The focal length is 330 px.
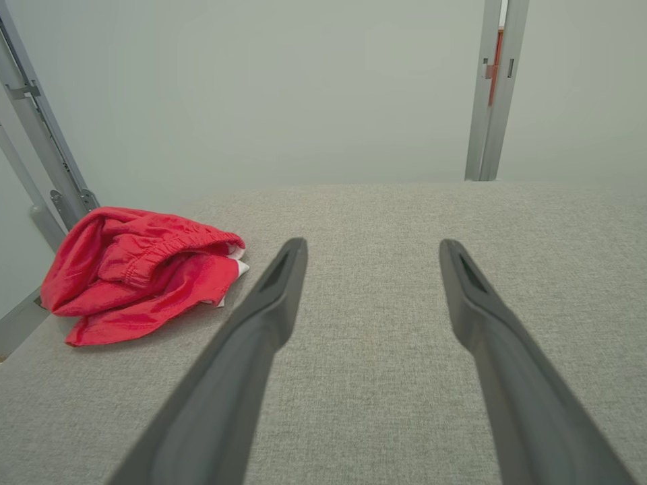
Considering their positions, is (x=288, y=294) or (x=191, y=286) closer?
(x=288, y=294)

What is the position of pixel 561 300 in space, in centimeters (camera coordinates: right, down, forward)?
(18.8, 4.6, 23.8)

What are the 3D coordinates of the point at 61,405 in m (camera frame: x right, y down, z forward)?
(-0.175, 0.109, 0.235)

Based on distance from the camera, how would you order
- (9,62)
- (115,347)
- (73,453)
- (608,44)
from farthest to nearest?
(9,62) → (608,44) → (115,347) → (73,453)

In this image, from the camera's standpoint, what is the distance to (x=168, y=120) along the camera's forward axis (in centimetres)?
78.1

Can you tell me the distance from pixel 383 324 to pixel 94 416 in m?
0.199

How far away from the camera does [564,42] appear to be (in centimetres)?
55.6

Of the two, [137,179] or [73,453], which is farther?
[137,179]

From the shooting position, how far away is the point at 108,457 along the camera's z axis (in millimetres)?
203

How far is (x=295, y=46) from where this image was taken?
2.133 feet

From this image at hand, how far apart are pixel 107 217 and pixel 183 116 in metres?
0.555

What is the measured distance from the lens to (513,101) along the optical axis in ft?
2.072

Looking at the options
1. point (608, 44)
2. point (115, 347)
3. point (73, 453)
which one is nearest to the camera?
point (73, 453)

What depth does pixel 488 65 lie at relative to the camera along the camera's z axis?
60.5 centimetres

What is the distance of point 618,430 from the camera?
0.165 meters

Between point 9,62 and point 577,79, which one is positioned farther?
point 9,62

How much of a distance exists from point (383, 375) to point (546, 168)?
2.378 ft

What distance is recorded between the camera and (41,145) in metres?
0.840

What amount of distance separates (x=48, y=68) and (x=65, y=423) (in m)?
0.850

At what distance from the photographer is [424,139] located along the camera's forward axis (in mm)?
708

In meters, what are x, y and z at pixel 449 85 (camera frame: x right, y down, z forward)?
(0.258, -0.325, 0.639)

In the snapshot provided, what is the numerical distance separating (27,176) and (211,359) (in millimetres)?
1008

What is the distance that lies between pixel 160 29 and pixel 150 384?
0.715 m
